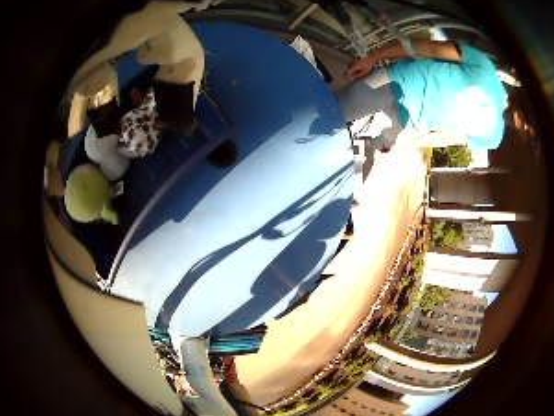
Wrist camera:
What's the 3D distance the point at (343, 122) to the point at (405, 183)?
15.8 ft
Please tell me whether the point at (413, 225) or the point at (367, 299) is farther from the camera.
the point at (413, 225)
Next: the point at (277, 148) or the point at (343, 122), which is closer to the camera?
the point at (277, 148)
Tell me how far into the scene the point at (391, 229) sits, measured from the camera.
9.5 ft
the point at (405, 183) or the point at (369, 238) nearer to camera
the point at (369, 238)
